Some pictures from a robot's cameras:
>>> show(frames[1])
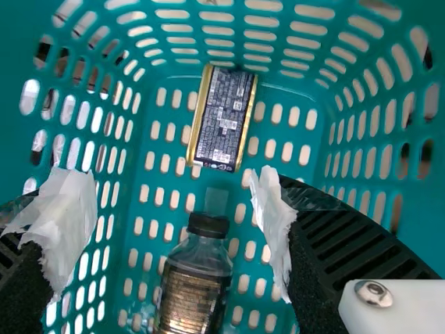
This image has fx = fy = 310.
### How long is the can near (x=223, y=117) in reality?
9.3 centimeters

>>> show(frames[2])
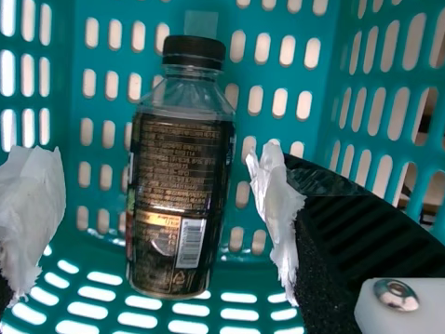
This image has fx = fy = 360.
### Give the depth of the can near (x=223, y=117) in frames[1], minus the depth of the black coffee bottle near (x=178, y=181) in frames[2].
6.8 centimeters

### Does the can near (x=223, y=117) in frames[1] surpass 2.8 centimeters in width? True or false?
true

